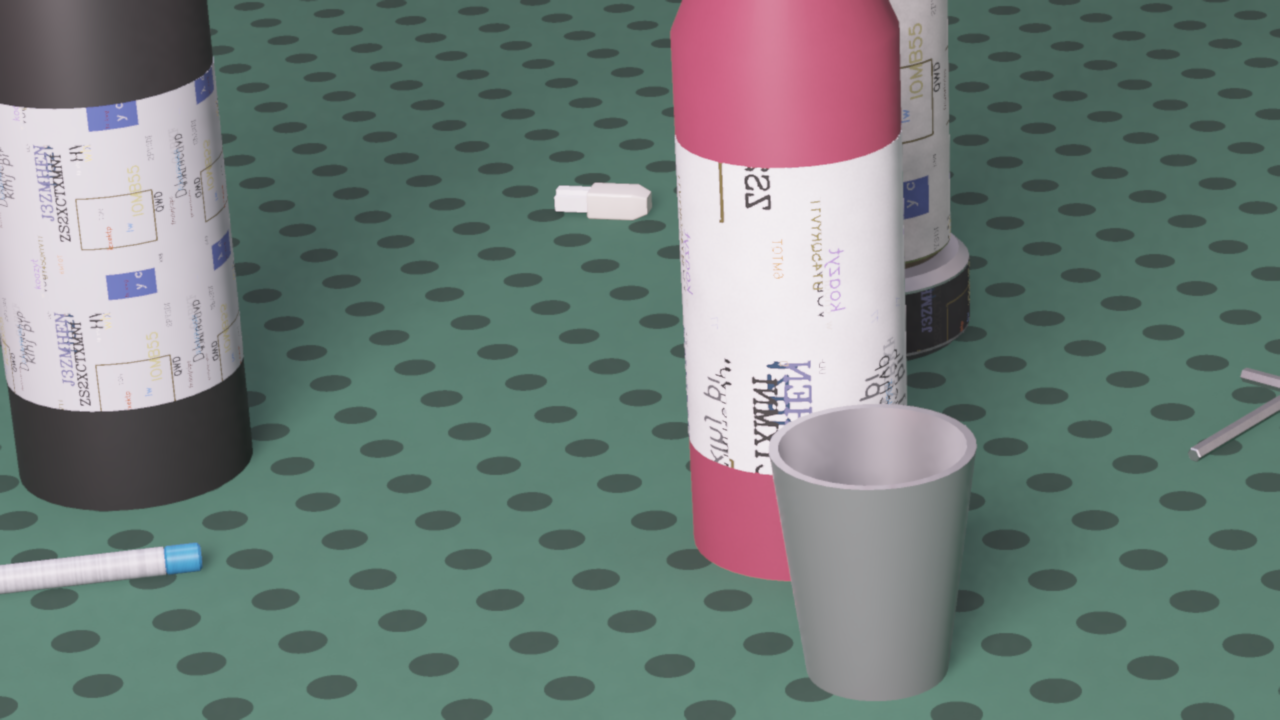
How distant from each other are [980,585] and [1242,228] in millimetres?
356

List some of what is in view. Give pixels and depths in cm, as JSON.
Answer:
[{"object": "cup", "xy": [874, 542], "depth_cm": 103.9}]

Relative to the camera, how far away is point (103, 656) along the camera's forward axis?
1.123 metres

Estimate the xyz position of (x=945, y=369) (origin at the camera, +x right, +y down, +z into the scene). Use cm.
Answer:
(12.0, 0.4, 131.2)

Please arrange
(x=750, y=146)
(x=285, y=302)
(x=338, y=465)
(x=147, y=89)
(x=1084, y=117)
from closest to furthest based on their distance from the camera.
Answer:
(x=750, y=146) < (x=147, y=89) < (x=338, y=465) < (x=285, y=302) < (x=1084, y=117)

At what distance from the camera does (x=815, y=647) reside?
1.071m

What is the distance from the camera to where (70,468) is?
1.226m

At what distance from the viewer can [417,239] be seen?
147.4 cm

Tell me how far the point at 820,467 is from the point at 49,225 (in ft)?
0.975

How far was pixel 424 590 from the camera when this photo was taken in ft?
3.794

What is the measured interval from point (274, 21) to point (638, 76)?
23.0cm

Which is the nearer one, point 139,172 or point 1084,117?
point 139,172

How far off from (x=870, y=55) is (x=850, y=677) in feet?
0.659

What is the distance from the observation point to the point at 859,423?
108.8cm

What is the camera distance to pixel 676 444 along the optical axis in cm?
125.9

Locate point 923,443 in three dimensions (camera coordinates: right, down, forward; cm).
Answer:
(9.2, 2.7, 108.3)

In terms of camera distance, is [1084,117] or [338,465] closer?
[338,465]

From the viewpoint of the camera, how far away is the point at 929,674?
1.070 m
